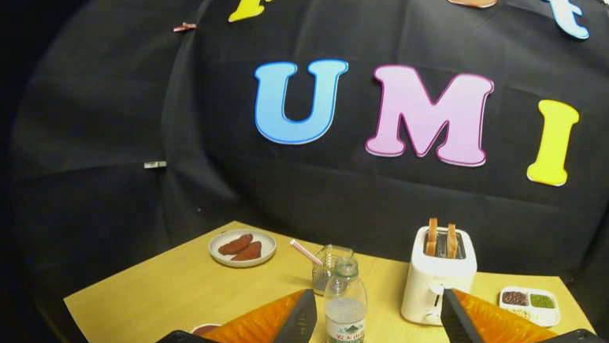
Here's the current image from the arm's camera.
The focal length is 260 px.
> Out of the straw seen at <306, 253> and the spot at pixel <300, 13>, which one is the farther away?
The spot at pixel <300, 13>
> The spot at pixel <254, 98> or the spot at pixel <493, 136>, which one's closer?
The spot at pixel <493, 136>
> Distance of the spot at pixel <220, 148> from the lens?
0.994 m
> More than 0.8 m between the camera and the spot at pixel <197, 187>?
Yes
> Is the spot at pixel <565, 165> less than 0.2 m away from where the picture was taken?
No
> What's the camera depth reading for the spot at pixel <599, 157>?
0.387 m
